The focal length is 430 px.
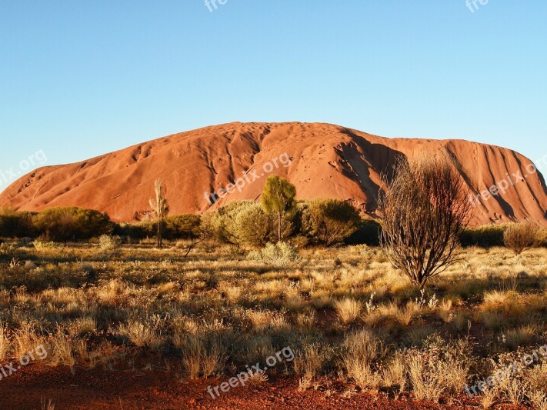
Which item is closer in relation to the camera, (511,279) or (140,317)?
(140,317)

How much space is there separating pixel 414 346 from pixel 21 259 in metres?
17.8

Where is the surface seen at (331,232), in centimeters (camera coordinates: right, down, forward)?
(503, 239, 3679)

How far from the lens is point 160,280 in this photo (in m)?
14.5

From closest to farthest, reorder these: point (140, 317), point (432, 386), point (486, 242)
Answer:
point (432, 386) < point (140, 317) < point (486, 242)

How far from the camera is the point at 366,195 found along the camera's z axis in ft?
227

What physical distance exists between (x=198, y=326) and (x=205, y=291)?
5.04 metres

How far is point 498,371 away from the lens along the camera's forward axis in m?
5.17

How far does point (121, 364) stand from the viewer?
6.23 m

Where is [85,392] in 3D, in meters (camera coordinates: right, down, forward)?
(-2.28, 2.28, 5.14)

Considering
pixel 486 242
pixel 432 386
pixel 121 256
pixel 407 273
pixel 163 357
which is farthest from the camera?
pixel 486 242

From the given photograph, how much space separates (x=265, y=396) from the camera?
16.8ft

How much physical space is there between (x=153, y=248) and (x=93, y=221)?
10.9 meters

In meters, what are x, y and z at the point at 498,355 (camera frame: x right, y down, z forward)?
(3.27, 2.20, 6.25)

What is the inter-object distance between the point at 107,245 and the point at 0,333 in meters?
24.4

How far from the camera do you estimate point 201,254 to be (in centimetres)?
2876

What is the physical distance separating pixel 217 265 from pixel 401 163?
10366 mm

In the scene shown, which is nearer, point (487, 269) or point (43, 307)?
point (43, 307)

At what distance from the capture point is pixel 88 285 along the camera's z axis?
44.3 feet

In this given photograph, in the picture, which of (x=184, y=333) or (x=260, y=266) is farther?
(x=260, y=266)

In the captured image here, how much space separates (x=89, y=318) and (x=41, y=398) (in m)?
3.38

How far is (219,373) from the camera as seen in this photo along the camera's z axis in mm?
5811

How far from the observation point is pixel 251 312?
889cm
